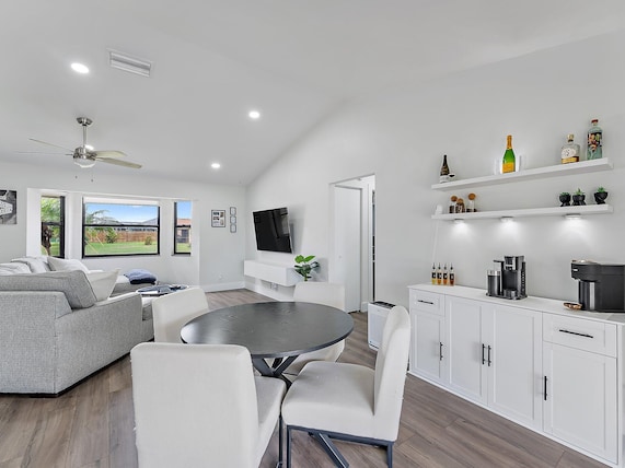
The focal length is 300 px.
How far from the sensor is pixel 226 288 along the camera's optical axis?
23.9 feet

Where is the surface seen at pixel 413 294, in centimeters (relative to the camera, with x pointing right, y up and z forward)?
(97, -58, 288)

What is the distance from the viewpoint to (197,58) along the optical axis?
337cm

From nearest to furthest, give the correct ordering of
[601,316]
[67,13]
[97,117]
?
[601,316] < [67,13] < [97,117]

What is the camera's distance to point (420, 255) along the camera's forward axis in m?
3.34

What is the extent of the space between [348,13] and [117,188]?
18.6 ft

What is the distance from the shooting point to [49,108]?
395cm

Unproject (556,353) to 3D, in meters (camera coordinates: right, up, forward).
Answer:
(1.60, -0.78, 1.92)

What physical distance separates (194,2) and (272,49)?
2.64ft

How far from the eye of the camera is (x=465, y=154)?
293 cm

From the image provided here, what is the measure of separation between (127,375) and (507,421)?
3259mm

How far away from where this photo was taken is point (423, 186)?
10.9ft

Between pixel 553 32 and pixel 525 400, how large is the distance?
8.73 ft

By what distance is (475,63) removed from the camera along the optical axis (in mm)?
2754

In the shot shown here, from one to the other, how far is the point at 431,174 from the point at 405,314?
6.85 feet

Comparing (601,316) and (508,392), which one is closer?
(601,316)

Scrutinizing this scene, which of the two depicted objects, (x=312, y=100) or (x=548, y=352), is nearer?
(x=548, y=352)

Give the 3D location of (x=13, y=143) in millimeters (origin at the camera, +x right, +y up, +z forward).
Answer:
(-4373, 1323, 4665)

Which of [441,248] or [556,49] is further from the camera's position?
[441,248]

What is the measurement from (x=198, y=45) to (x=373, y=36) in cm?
181

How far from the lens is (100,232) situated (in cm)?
691

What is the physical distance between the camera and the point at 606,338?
1.71 m

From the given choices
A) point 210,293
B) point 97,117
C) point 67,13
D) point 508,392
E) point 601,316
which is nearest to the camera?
point 601,316
